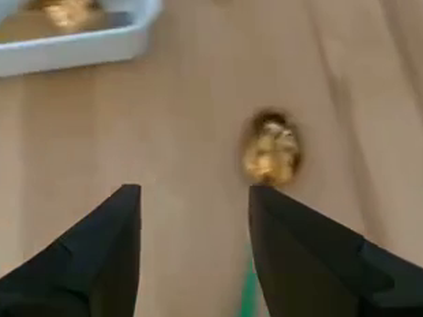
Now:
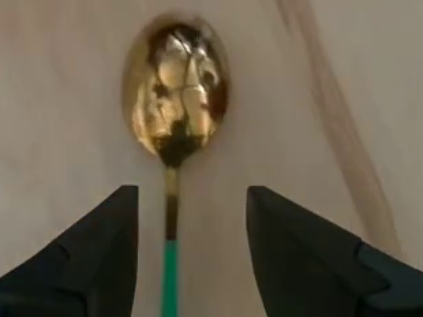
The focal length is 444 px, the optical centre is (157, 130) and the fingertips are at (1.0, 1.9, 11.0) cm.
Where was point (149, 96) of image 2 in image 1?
[256, 154]
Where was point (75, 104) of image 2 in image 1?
[209, 153]
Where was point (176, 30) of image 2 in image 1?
[273, 118]
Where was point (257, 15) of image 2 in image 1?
[322, 119]
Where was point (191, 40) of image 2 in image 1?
[282, 125]
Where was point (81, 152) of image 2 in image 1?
[209, 182]
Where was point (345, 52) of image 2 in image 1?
[373, 149]
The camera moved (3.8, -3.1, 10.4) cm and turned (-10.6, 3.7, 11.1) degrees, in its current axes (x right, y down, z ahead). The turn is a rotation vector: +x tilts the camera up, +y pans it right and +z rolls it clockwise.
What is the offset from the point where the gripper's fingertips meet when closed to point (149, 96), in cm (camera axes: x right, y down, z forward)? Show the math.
Match in image 1: (256, 154)
Lens distortion: small
With the camera's turn undone = (256, 154) rotated by (10.6, -3.7, -11.1) degrees = (222, 55)
Parallax in x = 222 - 149 = 73 px
Pixels from centre = 222 - 157 = 65 px
Depth = (focal length × move right - pixels from centre × move ahead) / parallax = (444 × 3.8 - 65 × 10.4) / 73 = (1687.2 - 676) / 73 = 1011.2 / 73 = 13.9 cm
Right of the camera = (x - centre x) × depth / focal length = (149 - 157) × 13.9 / 444 = -0.3 cm
Down from the camera = (y - centre y) × depth / focal length = (96 - 130) × 13.9 / 444 = -1.1 cm
Offset = (right, down, depth) - fingertips = (-0.3, -1.1, 13.9) - (1.0, 1.9, 11.0) = (-1.3, -3.0, 2.9) cm
Is that point where the fingertips would close? no
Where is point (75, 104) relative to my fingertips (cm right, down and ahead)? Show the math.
Match in image 1: (209, 153)
Lens distortion: small
With the camera's turn undone = (209, 153) rotated by (10.6, -3.7, -11.1) degrees = (176, 63)
Parallax in x = 176 - 75 = 101 px
Pixels from centre = 176 - 157 = 19 px
Depth = (focal length × move right - pixels from centre × move ahead) / parallax = (444 × 3.8 - 19 × 10.4) / 101 = (1687.2 - 197.6) / 101 = 1489.6 / 101 = 14.7 cm
Right of the camera = (x - centre x) × depth / focal length = (75 - 157) × 14.7 / 444 = -2.7 cm
Down from the camera = (y - centre y) × depth / focal length = (104 - 130) × 14.7 / 444 = -0.9 cm
Offset = (right, down, depth) - fingertips = (-2.7, -0.9, 14.7) - (1.0, 1.9, 11.0) = (-3.7, -2.8, 3.7) cm
Is that point where the fingertips would close? no
